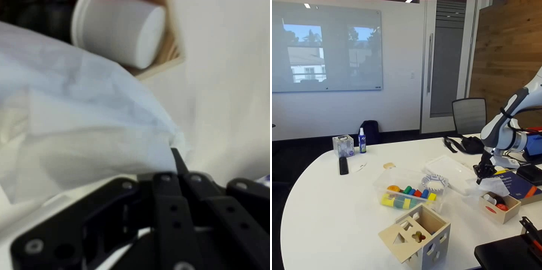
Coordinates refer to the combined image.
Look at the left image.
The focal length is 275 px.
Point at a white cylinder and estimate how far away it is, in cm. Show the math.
Location: (111, 32)
Opposite edges: (72, 16), (161, 40)
Apparent size = sqrt((161 - 72)**2 + (40 - 16)**2) = 92 px
Real size ~ 5.5 cm
Depth = focal length * real size / apparent size = 275 * 5.5 / 92 = 16.4 cm
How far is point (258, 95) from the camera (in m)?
0.287
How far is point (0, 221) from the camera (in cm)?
26.8
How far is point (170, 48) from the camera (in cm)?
17.1
